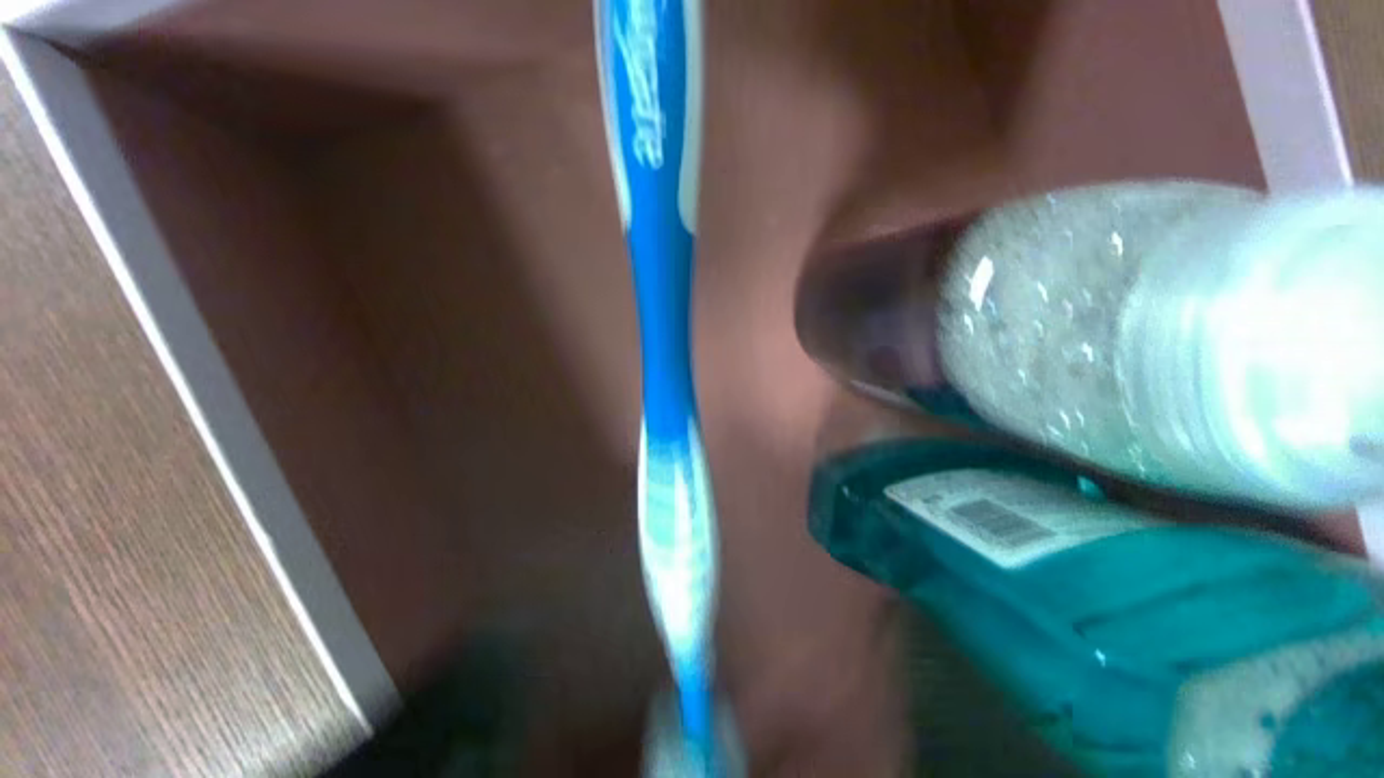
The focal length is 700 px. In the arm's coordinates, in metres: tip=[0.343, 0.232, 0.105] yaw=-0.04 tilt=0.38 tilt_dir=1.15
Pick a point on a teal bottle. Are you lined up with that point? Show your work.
Teal bottle: at (1175, 640)
Where the gripper would land: (631, 477)
Offset right in the picture ≈ 0.060 m
Offset up in the picture ≈ 0.003 m
Picture right, in the arm's axes = (cos(yaw), sin(yaw)) = (cos(-0.04), sin(-0.04)) = (0.999, -0.040)
Picture up, in the arm's axes = (-sin(yaw), cos(yaw)) = (0.040, 0.999)
Move = offset right · picture right + offset up · picture up = 0.060 · (0.999, -0.040) + 0.003 · (0.040, 0.999) = (0.060, 0.001) m
New position = tip + move = (0.343, 0.232) + (0.060, 0.001) = (0.403, 0.233) m
Distance to move = √(0.060² + 0.001²) = 0.060 m
Lined up (within 0.02 m)? 0.060 ≥ 0.02, so no
